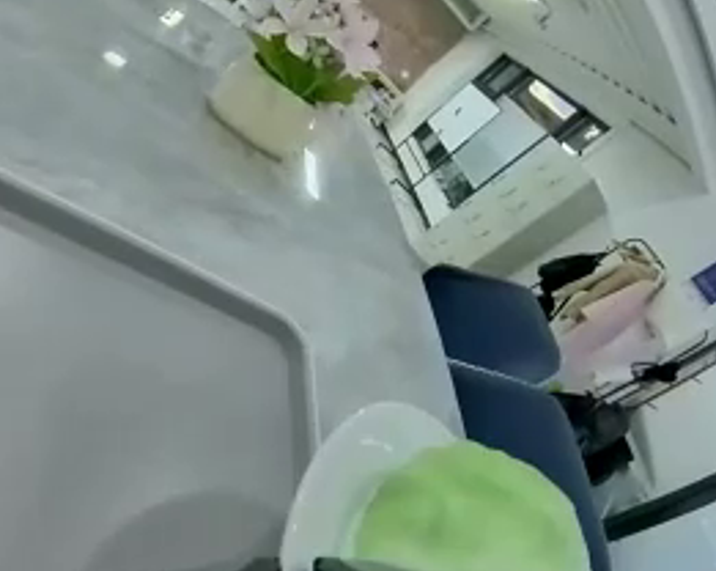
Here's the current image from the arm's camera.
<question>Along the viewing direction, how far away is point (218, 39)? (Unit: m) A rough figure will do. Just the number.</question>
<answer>0.66</answer>
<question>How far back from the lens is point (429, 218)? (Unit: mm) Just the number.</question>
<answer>4972</answer>
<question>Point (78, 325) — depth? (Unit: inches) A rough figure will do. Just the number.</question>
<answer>7</answer>
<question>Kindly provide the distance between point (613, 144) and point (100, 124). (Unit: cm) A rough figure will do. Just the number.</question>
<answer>484</answer>
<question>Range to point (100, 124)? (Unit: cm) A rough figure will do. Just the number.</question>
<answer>30</answer>
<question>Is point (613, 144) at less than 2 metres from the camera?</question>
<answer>no</answer>
